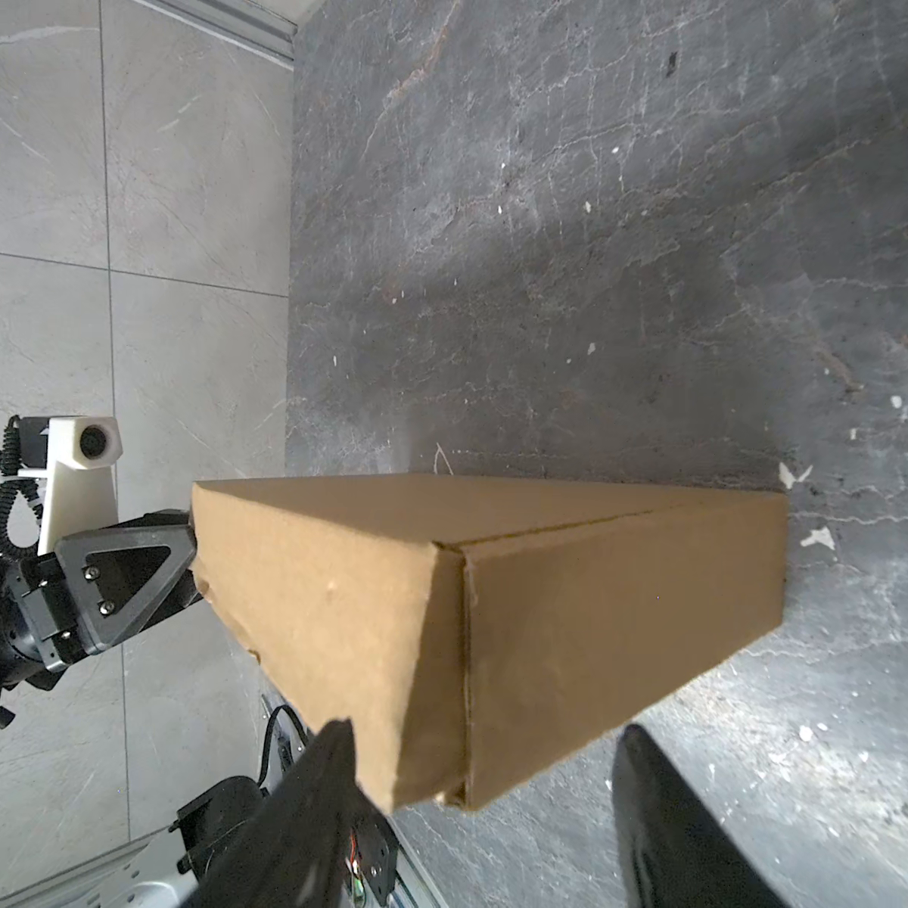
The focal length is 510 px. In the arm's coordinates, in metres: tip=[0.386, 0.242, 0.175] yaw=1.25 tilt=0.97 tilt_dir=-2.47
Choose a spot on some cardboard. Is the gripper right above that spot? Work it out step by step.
Cardboard: pixel (487, 616)
Spot straight below the gripper: (802, 592)
Gap right in the image ~ -0.006 m
Gap up in the image ~ 0.019 m, after correcting for the viewing angle (in raw pixels, the point is below the landing spot)
Image right, in the arm's axes = (cos(yaw), sin(yaw)) = (cos(1.25), sin(1.25)) = (0.315, 0.949)
Image up, in the arm's axes = (-sin(yaw), cos(yaw)) = (-0.949, 0.315)
Move = gap right * image right + gap up * image up = -0.006 * (0.315, 0.949) + 0.019 * (-0.949, 0.315) = (-0.020, 0.000) m
Goal = tip + move = (0.386, 0.242) + (-0.020, 0.000) = (0.366, 0.242) m
Length of the move = sqrt((-0.020)**2 + 0.000**2) = 0.02000 m
Lined up (within 0.02 m)? 0.02000 >= 0.02, so no
